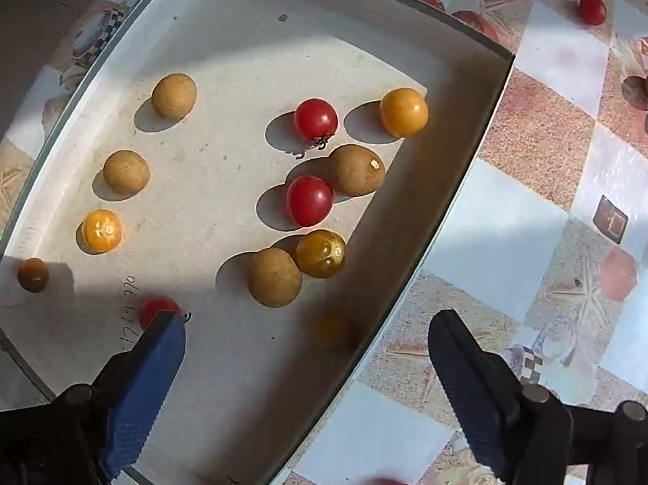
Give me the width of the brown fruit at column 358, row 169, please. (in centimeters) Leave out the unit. 2.4
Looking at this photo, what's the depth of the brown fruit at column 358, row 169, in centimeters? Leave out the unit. 17.0
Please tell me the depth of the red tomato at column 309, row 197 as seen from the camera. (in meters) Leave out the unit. 0.176
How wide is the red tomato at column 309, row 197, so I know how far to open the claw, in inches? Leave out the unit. 0.8
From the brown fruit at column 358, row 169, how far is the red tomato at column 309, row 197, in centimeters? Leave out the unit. 2.6
